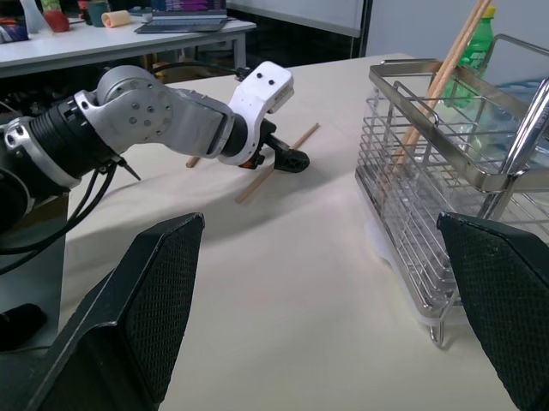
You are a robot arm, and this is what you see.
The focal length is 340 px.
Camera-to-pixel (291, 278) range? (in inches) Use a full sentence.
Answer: Looking through the camera, pixel (291, 278) is about 12.1 inches away.
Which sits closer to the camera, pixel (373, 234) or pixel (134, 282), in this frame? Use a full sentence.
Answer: Looking at pixel (373, 234) and pixel (134, 282), what sits nearer the lens is pixel (134, 282).
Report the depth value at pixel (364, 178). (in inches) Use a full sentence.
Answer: In this image, the depth of pixel (364, 178) is roughly 15.1 inches.
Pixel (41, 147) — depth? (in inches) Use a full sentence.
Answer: The z-distance from the camera to pixel (41, 147) is 10.1 inches.
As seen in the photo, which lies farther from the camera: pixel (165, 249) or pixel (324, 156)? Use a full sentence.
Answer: Of the two, pixel (165, 249) and pixel (324, 156), the farther is pixel (324, 156).
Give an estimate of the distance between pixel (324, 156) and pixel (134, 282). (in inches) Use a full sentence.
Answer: The distance from pixel (324, 156) to pixel (134, 282) is 17.7 inches.
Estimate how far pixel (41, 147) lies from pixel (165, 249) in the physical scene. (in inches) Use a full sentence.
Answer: The distance of pixel (165, 249) from pixel (41, 147) is about 9.6 inches.
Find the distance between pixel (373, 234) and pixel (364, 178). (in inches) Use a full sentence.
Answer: Pixel (364, 178) lies at a distance from pixel (373, 234) of about 2.8 inches.
